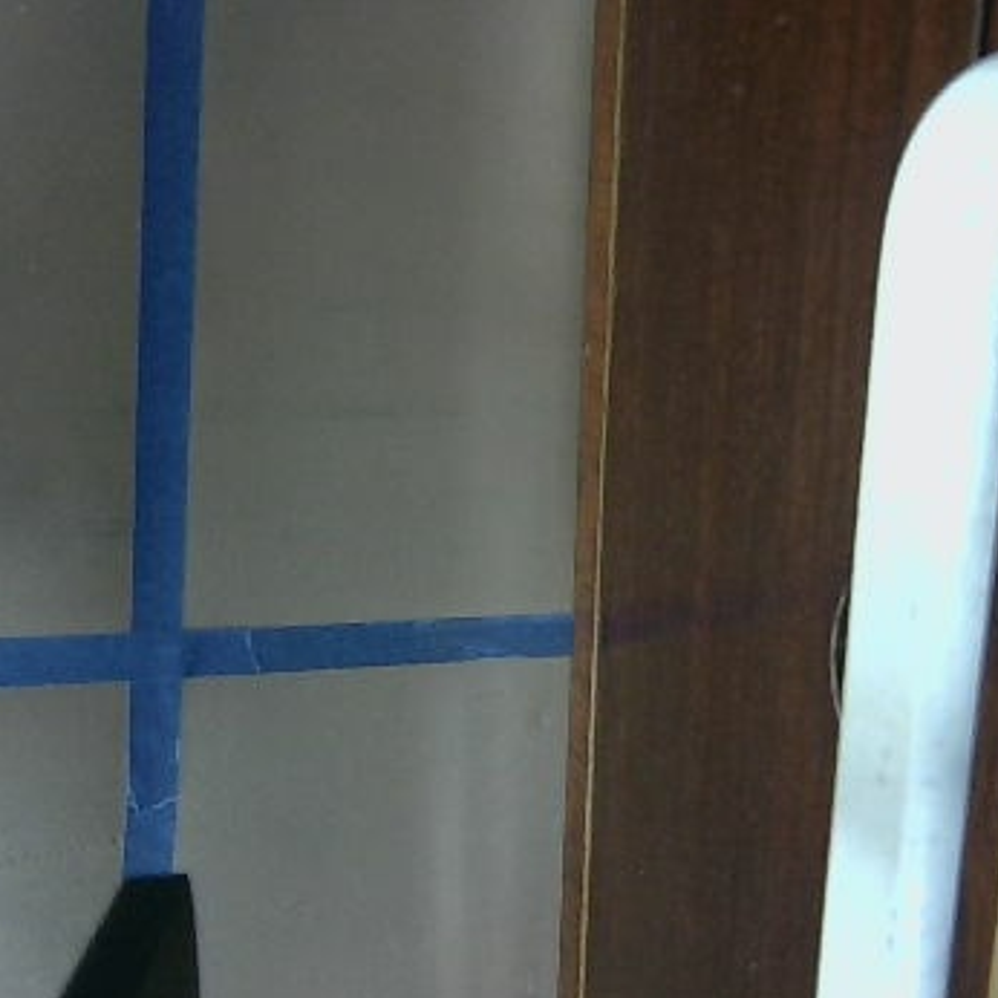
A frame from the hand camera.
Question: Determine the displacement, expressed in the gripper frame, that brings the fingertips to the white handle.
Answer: 0.032 meters right, 0.085 meters up and 0.032 meters back to reach the white handle.

